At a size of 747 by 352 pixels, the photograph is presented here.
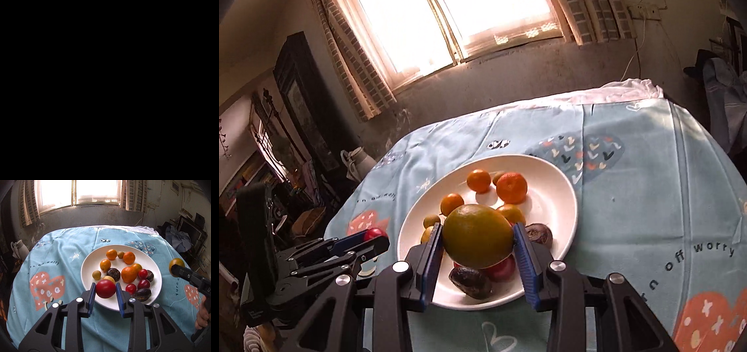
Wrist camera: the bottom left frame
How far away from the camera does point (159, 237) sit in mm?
449

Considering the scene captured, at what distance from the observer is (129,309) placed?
0.227 feet

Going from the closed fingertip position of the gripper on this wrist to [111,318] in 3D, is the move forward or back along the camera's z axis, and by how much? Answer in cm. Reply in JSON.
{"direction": "forward", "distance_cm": 3.2}

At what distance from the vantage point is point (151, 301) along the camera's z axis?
16.3 centimetres

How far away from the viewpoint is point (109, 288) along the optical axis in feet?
0.367

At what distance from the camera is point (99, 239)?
1.340ft

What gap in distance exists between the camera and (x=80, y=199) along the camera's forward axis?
26.57 inches

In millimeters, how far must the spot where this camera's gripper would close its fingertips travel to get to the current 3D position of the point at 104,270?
114

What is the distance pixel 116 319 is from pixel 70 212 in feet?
3.446

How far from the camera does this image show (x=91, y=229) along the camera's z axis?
0.481m

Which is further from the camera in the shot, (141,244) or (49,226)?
(49,226)

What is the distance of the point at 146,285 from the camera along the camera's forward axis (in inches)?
7.38

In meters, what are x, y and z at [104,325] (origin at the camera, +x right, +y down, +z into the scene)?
(-0.003, 0.142, 0.149)

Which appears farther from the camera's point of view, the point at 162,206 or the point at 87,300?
the point at 162,206

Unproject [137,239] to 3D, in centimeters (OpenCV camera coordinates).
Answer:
(16.1, -12.2, 37.9)

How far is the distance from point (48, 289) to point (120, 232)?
0.459 metres

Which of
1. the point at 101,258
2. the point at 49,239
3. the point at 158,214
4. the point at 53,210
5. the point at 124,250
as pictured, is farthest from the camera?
the point at 158,214

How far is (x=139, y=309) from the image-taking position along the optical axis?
0.208 ft

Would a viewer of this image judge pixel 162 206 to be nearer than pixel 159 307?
No

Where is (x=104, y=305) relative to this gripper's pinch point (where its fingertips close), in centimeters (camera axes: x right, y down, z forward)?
(-0.3, 5.2, 2.8)

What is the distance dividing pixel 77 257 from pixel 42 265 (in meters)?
0.160

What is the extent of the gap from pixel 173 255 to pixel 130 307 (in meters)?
0.438

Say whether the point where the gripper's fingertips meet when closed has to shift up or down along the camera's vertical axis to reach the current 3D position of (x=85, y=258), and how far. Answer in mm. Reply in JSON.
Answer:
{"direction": "up", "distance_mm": 51}

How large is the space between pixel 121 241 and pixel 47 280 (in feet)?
1.221

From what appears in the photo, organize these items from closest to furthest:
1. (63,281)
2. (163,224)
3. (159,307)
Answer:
(159,307)
(63,281)
(163,224)

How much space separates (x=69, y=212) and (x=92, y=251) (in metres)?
0.805

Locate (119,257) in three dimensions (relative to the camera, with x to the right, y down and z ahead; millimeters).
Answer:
(53, -24, 300)
